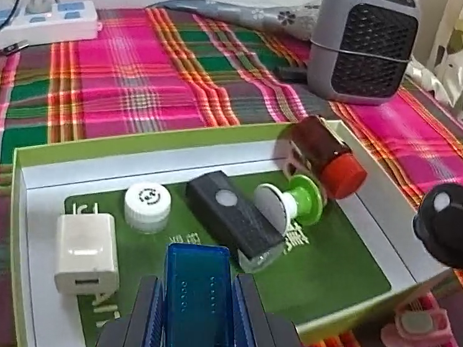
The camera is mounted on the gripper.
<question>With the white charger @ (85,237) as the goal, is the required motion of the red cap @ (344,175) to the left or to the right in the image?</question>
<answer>left</answer>
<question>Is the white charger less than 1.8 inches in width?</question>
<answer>yes</answer>
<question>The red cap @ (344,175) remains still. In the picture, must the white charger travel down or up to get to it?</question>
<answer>up</answer>
